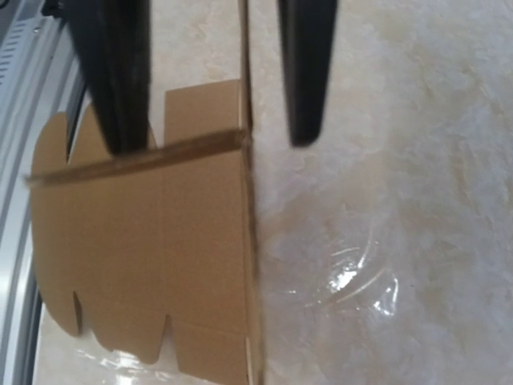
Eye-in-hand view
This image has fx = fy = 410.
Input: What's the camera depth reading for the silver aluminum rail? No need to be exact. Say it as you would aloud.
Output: forty-four centimetres
